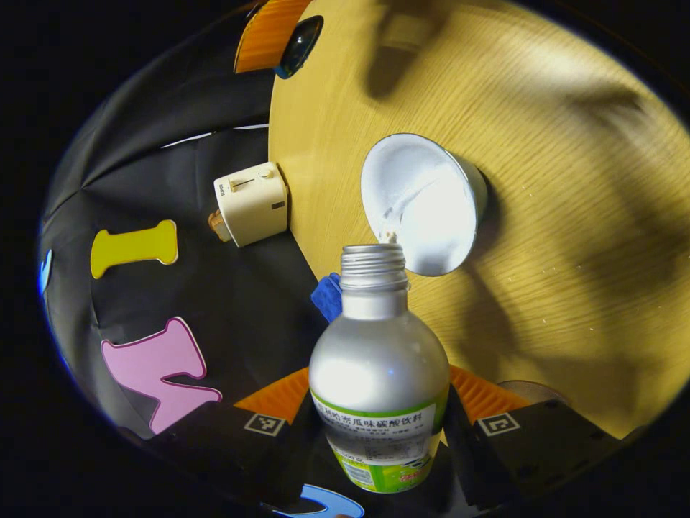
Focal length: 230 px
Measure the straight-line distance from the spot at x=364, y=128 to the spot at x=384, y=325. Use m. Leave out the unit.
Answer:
0.183
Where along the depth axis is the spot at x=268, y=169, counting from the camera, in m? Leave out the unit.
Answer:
0.487
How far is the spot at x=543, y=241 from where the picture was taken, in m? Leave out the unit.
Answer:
0.082
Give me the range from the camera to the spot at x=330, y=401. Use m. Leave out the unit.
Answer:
0.075
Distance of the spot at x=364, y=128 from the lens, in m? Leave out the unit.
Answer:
0.173
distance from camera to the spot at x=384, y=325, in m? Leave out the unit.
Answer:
0.083
